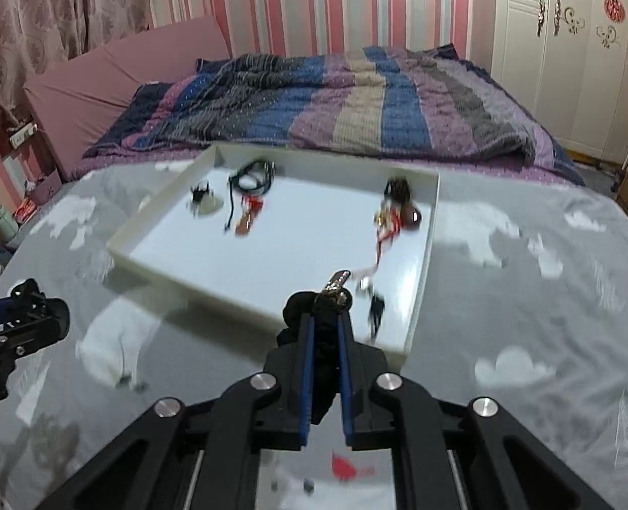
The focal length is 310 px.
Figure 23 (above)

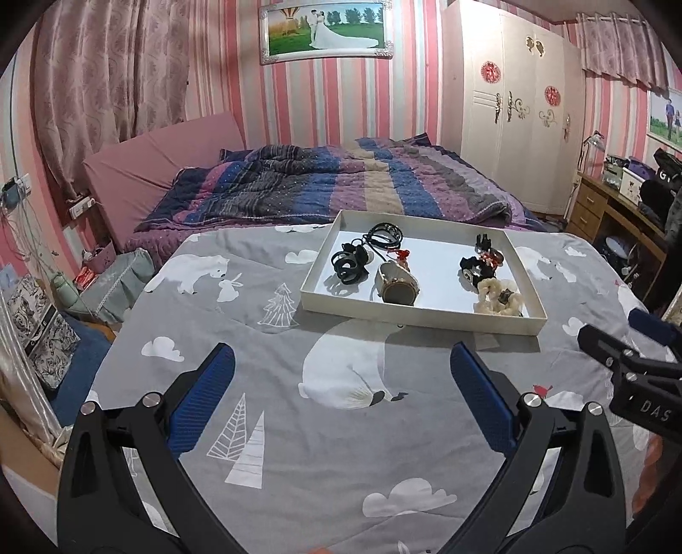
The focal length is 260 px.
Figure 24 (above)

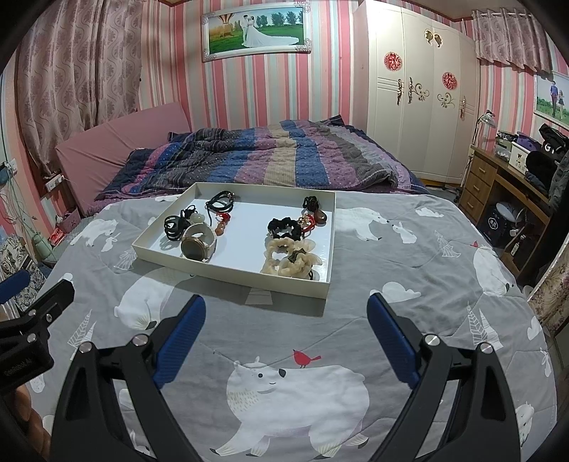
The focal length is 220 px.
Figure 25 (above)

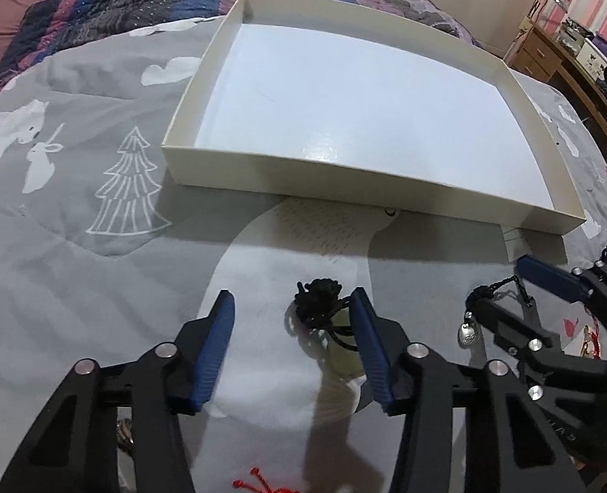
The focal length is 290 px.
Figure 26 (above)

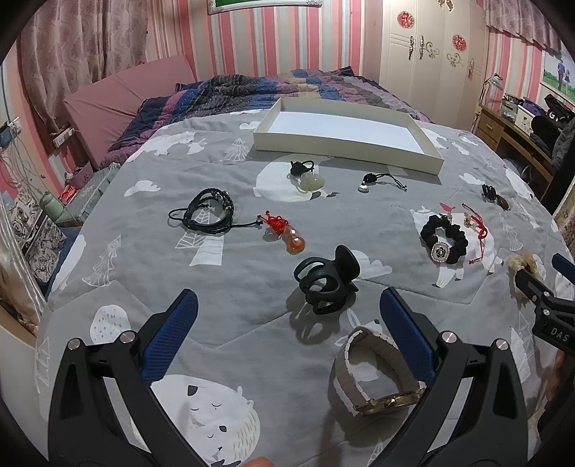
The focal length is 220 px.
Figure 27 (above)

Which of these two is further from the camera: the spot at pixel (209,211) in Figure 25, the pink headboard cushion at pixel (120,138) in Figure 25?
the pink headboard cushion at pixel (120,138) in Figure 25
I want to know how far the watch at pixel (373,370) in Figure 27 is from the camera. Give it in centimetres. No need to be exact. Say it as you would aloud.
fourteen centimetres
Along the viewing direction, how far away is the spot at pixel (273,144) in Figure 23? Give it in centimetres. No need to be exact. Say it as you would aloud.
one hundred four centimetres
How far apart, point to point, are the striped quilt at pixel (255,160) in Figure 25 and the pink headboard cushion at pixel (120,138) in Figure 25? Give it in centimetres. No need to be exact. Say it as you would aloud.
one hundred thirty centimetres
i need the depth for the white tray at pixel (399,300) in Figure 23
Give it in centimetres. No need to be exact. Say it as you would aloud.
twenty-seven centimetres
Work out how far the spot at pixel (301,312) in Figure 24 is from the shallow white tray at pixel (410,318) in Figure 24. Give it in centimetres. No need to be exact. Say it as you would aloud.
fourteen centimetres
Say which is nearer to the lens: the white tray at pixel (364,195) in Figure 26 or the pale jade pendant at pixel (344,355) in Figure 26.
the pale jade pendant
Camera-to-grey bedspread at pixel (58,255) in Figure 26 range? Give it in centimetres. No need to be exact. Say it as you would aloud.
twelve centimetres
